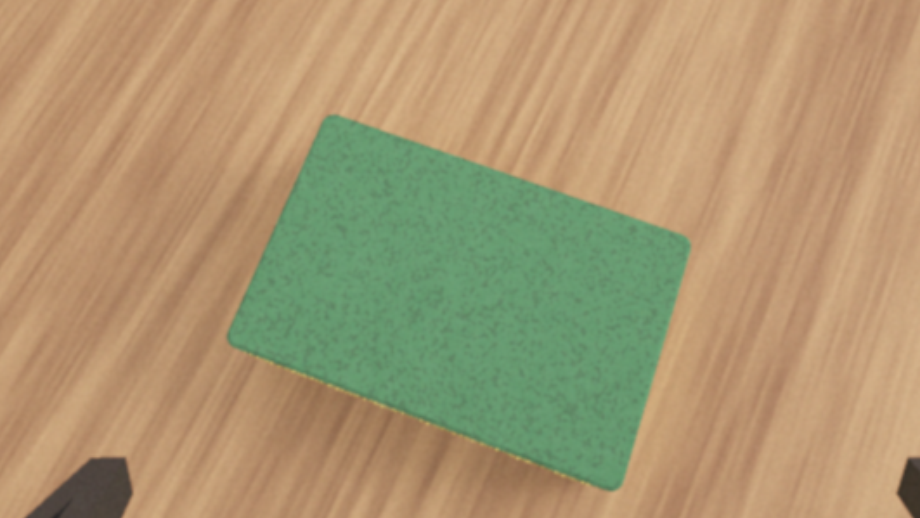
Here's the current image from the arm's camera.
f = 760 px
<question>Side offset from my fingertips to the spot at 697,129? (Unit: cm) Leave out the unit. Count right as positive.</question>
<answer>5.7</answer>
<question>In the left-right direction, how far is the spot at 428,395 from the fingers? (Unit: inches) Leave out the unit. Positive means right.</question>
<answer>-0.5</answer>
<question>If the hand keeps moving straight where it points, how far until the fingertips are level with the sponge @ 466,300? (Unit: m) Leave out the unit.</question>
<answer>0.059</answer>
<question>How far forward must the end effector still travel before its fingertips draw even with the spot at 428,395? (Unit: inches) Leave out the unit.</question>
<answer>1.8</answer>
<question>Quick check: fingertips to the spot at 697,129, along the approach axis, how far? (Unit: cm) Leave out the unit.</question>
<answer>11.3</answer>
